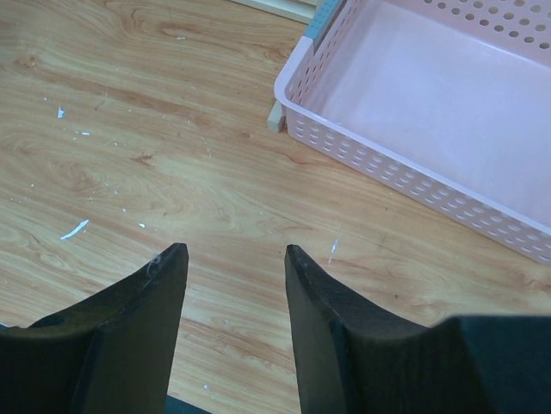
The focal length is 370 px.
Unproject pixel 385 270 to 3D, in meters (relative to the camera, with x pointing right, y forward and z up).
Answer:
(0.101, 0.352, -0.059)

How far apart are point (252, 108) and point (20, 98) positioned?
0.881 feet

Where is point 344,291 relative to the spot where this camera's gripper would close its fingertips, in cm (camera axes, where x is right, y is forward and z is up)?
(3.4, -5.2, -0.3)

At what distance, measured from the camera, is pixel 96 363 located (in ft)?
0.200

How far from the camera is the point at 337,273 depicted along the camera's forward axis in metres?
0.351

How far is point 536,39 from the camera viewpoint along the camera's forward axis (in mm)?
370

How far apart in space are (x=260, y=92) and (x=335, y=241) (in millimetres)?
175

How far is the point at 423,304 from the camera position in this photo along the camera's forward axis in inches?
13.55

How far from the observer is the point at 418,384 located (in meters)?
0.042

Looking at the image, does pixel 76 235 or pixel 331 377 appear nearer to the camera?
pixel 331 377

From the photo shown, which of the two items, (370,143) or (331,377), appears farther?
(370,143)

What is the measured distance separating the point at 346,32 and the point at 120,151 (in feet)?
0.887

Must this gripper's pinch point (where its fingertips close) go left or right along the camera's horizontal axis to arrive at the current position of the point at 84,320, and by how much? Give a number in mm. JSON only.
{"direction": "left", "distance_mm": 22}

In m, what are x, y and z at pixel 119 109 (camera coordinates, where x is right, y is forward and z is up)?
(-0.172, 0.395, 0.108)

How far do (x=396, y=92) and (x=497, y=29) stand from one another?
11.3 cm

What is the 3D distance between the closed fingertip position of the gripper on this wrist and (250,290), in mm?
210

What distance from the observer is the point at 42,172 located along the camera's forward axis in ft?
1.247

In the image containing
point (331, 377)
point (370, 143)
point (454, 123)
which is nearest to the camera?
point (331, 377)

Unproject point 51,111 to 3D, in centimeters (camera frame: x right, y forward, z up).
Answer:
(-25.2, 39.6, 10.7)

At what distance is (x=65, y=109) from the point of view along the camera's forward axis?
0.396 m

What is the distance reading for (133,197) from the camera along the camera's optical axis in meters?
0.372

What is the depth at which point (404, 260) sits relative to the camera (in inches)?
13.91

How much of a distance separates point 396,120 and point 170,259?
321 mm

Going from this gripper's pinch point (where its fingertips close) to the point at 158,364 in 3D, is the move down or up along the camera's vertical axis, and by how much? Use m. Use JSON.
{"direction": "down", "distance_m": 0.026}

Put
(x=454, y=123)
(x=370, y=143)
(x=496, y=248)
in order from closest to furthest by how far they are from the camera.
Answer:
(x=370, y=143)
(x=496, y=248)
(x=454, y=123)

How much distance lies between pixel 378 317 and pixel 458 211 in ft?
0.952

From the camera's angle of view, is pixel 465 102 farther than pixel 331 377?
Yes
